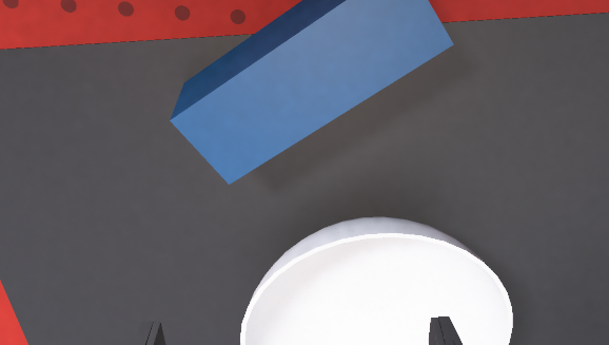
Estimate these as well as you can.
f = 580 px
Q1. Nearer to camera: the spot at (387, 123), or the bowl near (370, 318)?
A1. the spot at (387, 123)

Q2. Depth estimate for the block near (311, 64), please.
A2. 31 centimetres

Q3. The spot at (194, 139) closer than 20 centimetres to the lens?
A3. no

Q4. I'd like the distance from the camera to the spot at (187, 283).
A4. 46 centimetres

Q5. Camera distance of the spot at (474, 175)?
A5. 41 centimetres

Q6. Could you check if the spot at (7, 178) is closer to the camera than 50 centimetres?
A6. yes

